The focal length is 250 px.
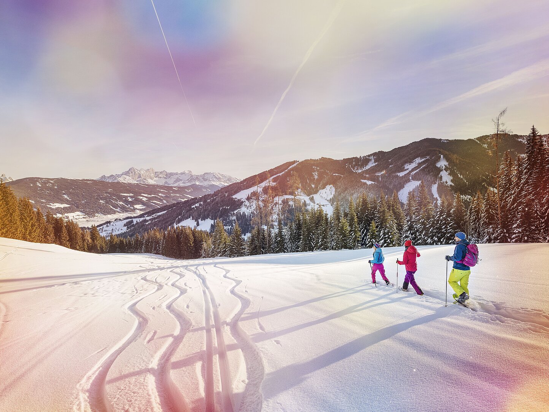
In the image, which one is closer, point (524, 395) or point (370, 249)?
point (524, 395)

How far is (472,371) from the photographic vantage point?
3.56 meters

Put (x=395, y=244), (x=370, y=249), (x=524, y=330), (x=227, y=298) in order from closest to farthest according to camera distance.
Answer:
(x=524, y=330) < (x=227, y=298) < (x=370, y=249) < (x=395, y=244)

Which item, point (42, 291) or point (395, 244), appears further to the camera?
point (395, 244)

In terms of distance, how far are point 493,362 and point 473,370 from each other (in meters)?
0.51

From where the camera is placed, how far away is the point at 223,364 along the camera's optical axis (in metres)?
3.94

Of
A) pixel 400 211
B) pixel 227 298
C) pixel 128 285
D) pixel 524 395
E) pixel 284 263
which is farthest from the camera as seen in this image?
pixel 400 211

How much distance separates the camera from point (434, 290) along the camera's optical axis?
8.28 meters

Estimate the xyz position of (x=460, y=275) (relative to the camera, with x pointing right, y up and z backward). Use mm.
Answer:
(4594, -1743, -6754)

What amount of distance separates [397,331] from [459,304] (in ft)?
9.14

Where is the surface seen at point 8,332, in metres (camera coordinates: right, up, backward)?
(-5.67, -2.71, -4.96)

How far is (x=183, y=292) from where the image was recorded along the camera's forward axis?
30.3ft

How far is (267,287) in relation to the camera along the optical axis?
31.7 feet

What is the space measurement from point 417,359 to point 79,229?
306 ft

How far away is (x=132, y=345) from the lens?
14.8 feet

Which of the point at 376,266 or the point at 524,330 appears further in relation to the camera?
the point at 376,266

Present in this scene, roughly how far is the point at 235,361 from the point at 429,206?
49495 mm

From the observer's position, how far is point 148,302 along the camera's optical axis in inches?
299

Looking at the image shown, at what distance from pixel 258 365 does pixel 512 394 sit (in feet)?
10.1

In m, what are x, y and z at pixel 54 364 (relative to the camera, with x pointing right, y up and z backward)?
(-3.55, -2.55, -3.80)

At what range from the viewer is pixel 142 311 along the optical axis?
6582 millimetres

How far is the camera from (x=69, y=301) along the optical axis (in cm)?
764

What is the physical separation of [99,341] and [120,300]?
3.54m
